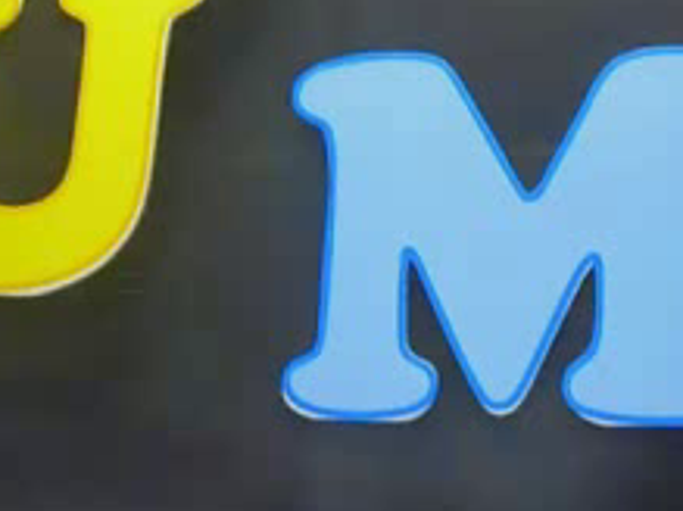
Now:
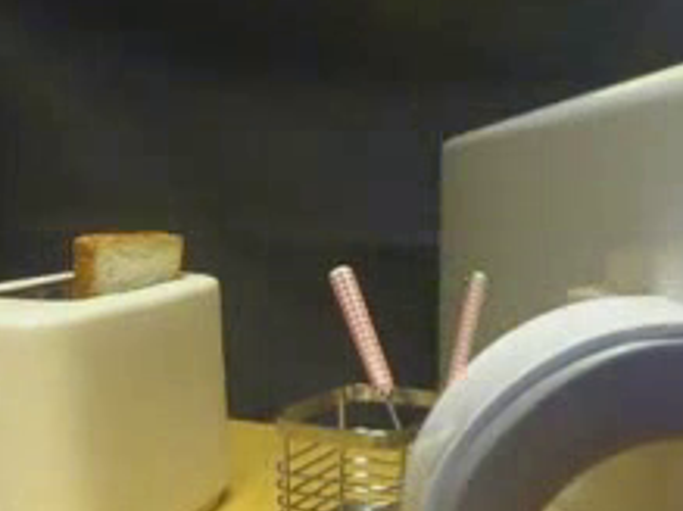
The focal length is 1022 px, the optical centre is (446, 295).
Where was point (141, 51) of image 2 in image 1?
out of view
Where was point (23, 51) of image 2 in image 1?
out of view
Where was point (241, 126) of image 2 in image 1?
out of view
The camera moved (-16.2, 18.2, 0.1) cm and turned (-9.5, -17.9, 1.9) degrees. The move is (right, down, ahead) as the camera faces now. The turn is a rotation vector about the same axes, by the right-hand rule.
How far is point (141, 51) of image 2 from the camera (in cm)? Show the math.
Match in image 1: out of view, so can't triangulate
Estimated depth ~ 92.3 cm
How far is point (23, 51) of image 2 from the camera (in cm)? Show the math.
Match in image 1: out of view, so can't triangulate
Estimated depth ~ 95.4 cm
